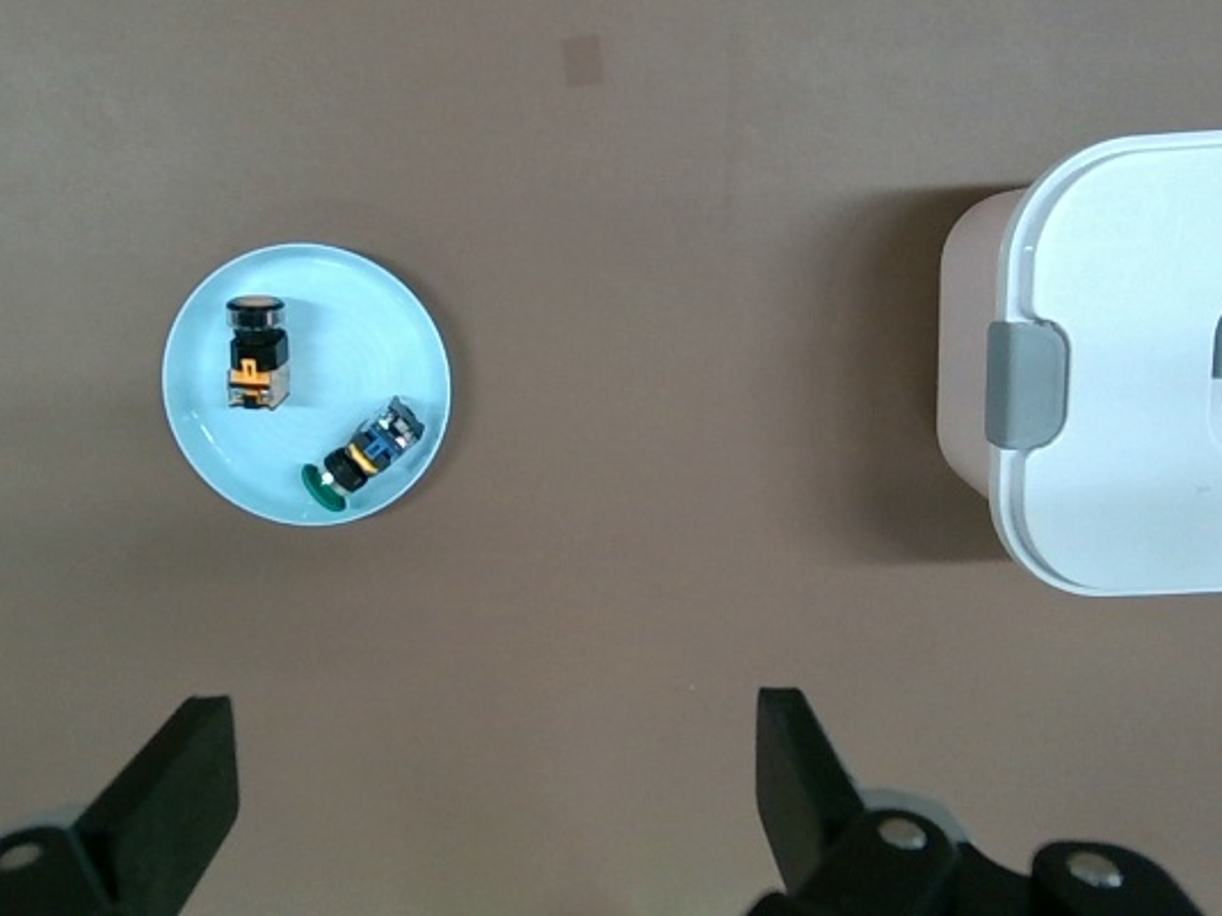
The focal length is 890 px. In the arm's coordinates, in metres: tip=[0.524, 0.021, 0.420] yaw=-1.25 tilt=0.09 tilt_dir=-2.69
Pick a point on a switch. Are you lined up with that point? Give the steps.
Switch: at (256, 357)
Spot straight below the gripper: (534, 355)
Gap right in the image: about -0.172 m
Gap up in the image: about 0.009 m
Image right, in the arm's axes = (cos(yaw), sin(yaw)) = (cos(-1.25), sin(-1.25)) = (0.315, -0.949)
Image up, in the arm's axes = (-sin(yaw), cos(yaw)) = (0.949, 0.315)
Move = gap right * image right + gap up * image up = -0.172 * (0.315, -0.949) + 0.009 * (0.949, 0.315) = (-0.046, 0.166) m
Goal = tip + move = (0.524, 0.021) + (-0.046, 0.166) = (0.478, 0.187) m
Distance to move = sqrt((-0.046)^2 + 0.166^2) = 0.172 m
Lined up (within 0.02 m)? 0.172 >= 0.02, so no
